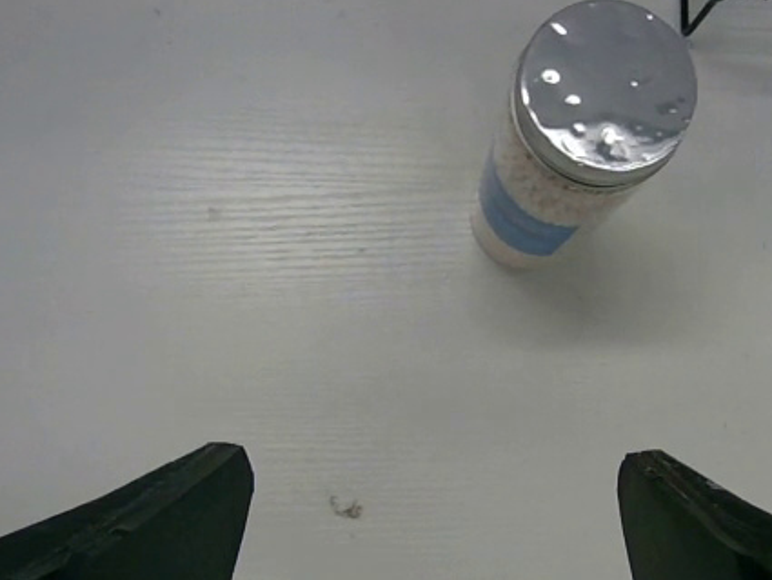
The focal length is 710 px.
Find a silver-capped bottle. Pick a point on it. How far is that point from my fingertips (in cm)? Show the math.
Where the fingertips would meet: at (431, 461), depth ≈ 14.9 cm
Silver-capped bottle: at (600, 110), depth ≈ 21.3 cm
Ahead = object depth − fingertip depth = 21.3 − 14.9 = 6.4 cm
Right of the fingertips ≈ 4.8 cm
Down from the fingertips ≈ -9.8 cm
Distance = √(ahead² + right² + down²) = √(6.4² + 4.8² + (-9.8)²) = 12.7 cm
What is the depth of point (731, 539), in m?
0.10
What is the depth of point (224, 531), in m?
0.13
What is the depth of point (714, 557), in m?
0.10
